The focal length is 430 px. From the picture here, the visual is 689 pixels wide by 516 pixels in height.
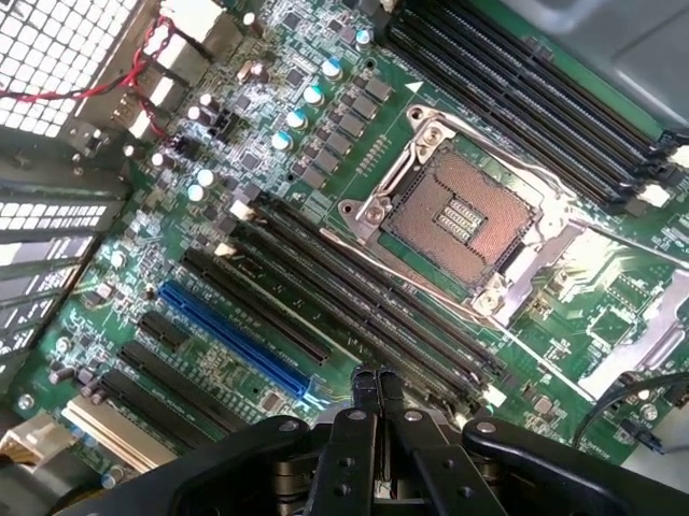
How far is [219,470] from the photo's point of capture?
84mm

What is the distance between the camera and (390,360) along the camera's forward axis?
212mm

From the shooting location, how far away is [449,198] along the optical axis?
204 mm

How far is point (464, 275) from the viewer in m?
0.207

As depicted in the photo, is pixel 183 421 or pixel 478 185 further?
pixel 183 421

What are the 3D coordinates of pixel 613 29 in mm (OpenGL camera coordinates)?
(109, 94, -169)

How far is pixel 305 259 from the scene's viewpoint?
8.36 inches

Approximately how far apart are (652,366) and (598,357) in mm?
71

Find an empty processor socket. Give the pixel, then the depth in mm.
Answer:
[464, 215], 206 mm

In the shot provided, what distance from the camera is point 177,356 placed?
227mm

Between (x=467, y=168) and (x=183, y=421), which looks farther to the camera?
(x=183, y=421)

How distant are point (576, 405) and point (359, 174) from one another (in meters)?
0.160

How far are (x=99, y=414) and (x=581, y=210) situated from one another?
265 millimetres

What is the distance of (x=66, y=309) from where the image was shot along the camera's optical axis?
0.229 metres

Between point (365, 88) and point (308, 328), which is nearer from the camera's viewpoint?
point (365, 88)

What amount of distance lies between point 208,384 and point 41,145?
13.7 centimetres

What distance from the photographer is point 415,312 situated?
8.18 inches

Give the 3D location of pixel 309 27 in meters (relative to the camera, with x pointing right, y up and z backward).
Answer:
(-0.016, 0.114, -0.202)
